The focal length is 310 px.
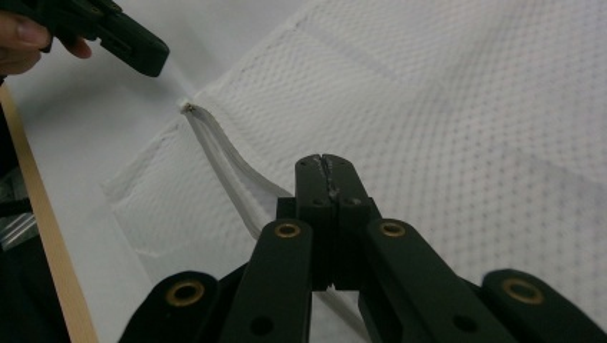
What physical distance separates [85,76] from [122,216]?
0.183 metres

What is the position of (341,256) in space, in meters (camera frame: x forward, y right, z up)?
(0.076, 0.009, -0.021)

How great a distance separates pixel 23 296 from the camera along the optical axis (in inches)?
9.49

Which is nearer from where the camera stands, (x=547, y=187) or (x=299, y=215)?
(x=299, y=215)

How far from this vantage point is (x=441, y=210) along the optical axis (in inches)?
6.28

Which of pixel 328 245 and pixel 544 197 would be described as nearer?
pixel 328 245

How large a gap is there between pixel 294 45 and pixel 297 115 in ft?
0.222

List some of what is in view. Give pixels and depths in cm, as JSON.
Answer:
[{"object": "zipper tape", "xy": [221, 162], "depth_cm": 21.0}]

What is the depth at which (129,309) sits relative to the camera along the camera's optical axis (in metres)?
0.184

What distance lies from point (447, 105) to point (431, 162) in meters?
0.040

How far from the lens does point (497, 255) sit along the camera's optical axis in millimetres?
144

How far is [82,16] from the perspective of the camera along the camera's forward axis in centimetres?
19.3

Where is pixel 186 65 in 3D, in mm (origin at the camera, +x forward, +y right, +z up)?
(270, -101, 93)

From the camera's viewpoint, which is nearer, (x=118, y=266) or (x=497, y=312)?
(x=497, y=312)

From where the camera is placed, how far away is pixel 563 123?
0.534ft

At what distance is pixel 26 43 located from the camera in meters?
0.197

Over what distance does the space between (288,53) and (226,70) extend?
5.3 centimetres

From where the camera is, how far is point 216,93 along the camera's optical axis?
9.51 inches
